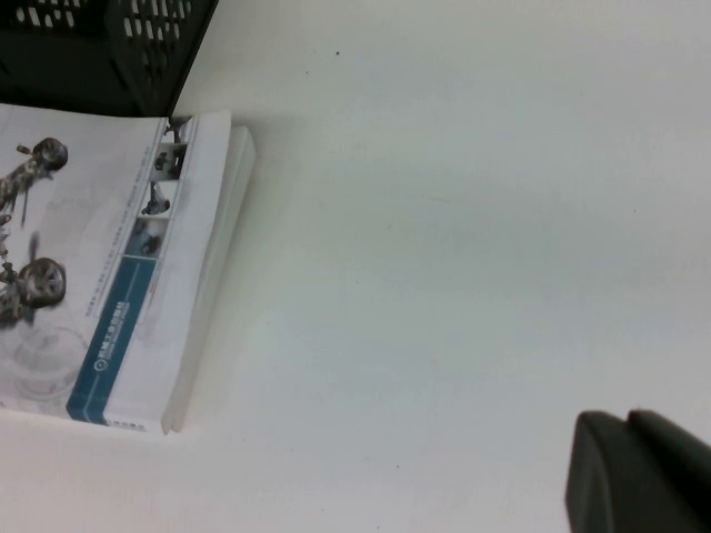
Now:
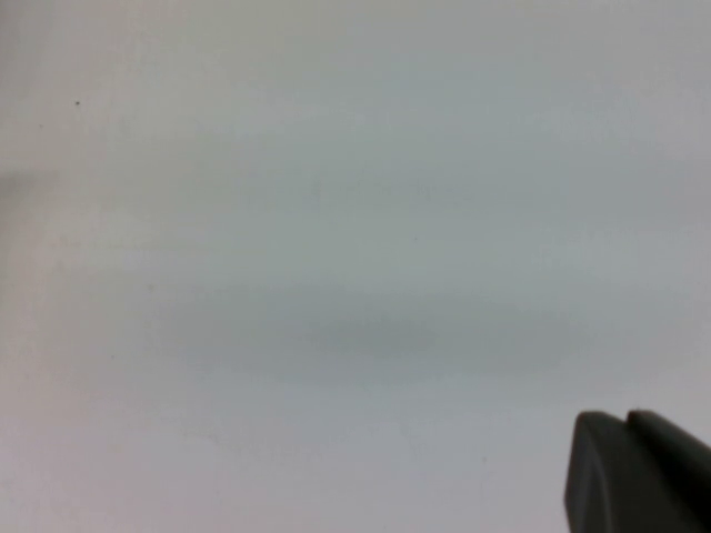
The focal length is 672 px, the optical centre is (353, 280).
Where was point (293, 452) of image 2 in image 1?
[502, 378]
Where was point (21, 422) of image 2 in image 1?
[290, 317]
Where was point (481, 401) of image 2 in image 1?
[681, 363]
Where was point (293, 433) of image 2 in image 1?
[504, 362]
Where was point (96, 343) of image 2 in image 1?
[347, 262]
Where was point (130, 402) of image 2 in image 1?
[372, 314]
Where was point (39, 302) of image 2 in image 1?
[305, 221]
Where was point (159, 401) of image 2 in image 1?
[394, 317]
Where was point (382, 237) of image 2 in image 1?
[605, 196]
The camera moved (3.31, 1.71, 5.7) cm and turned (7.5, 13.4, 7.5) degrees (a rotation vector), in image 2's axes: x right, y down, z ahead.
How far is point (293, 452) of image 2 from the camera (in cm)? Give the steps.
Same point in image 1: (502, 378)
Lens distortion: small
With the camera's turn undone = (502, 378) rotated by (-7.5, -13.4, -7.5) degrees = (362, 456)
Disparity in x = 362 - 293 = 69 px
Pixels from centre = 362 - 353 = 9 px
Depth = (focal length · move right - pixels from centre · move ahead) / disparity = (672 · 3.31 - 9 · 5.7) / 69 = (2224.32 - 51.3) / 69 = 2173.02 / 69 = 31.5 cm
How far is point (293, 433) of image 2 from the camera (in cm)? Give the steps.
Same point in image 1: (504, 362)
Lens distortion: small
With the camera's turn undone = (504, 362) rotated by (-7.5, -13.4, -7.5) degrees = (361, 440)
Disparity in x = 361 - 293 = 68 px
Pixels from centre = 361 - 353 = 8 px
Depth = (focal length · move right - pixels from centre · move ahead) / disparity = (672 · 3.31 - 8 · 5.7) / 68 = (2224.32 - 45.6) / 68 = 2178.72 / 68 = 32.0 cm
